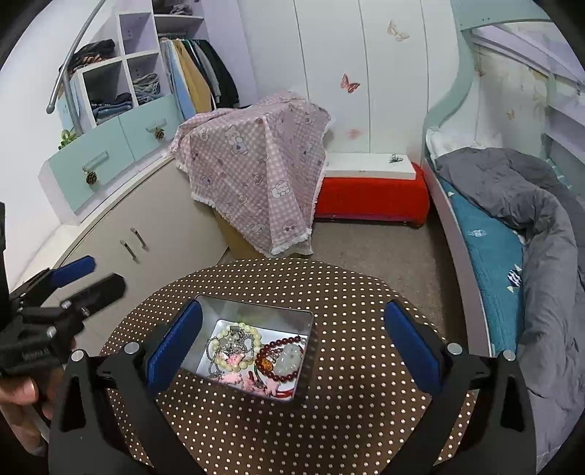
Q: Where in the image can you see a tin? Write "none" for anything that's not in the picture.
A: (255, 307)
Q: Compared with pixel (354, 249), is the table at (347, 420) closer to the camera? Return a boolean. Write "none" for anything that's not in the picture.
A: true
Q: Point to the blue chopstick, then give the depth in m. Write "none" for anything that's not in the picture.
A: none
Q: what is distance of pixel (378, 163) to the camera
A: around 1.273 m
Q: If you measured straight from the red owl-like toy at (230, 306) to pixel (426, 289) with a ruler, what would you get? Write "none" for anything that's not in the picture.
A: none
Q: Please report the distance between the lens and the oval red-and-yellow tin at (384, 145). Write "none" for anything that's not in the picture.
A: none
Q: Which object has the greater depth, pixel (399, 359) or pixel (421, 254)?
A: pixel (421, 254)
